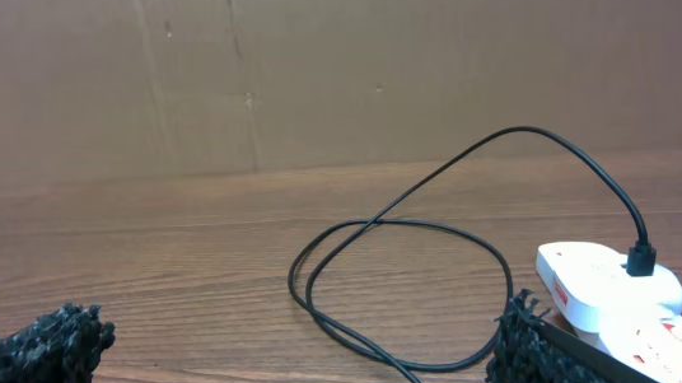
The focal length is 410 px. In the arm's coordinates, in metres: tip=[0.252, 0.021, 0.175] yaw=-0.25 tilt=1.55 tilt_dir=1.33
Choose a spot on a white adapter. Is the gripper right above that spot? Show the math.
White adapter: pixel (624, 308)
Going straight down, the gripper lands: below the image
Offset right in the image ≈ 0.191 m
Offset up in the image ≈ 0.132 m
Image right, in the arm's axes = (cos(yaw), sin(yaw)) = (cos(-0.25), sin(-0.25)) = (0.969, -0.247)
Image up, in the arm's axes = (-sin(yaw), cos(yaw)) = (0.247, 0.969)
Move = offset right · image right + offset up · image up = 0.191 · (0.969, -0.247) + 0.132 · (0.247, 0.969) = (0.218, 0.081) m
New position = tip + move = (0.252, 0.021) + (0.218, 0.081) = (0.470, 0.102) m
Distance to move = √(0.218² + 0.081²) = 0.233 m
Lined up (within 0.02 m)? 0.233 ≥ 0.02, so no
